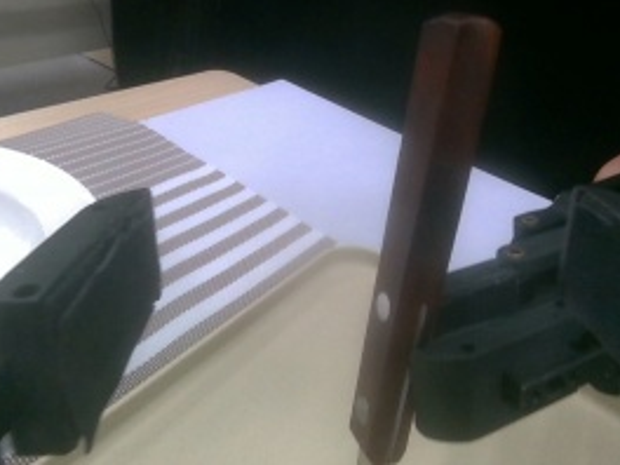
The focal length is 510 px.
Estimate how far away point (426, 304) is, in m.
0.109
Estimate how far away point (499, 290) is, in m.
0.135
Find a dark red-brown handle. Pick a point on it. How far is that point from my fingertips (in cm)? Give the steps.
Where the fingertips would meet: at (353, 217), depth ≈ 11.4 cm
Dark red-brown handle: at (423, 243), depth ≈ 10.4 cm
Ahead = object depth − fingertip depth = 10.4 − 11.4 = -1.0 cm
Right of the fingertips ≈ 1.4 cm
Down from the fingertips ≈ 0.5 cm
Distance = √(ahead² + right² + down²) = √((-1.0)² + 1.4² + 0.5²) = 1.8 cm
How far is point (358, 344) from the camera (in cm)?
29.0
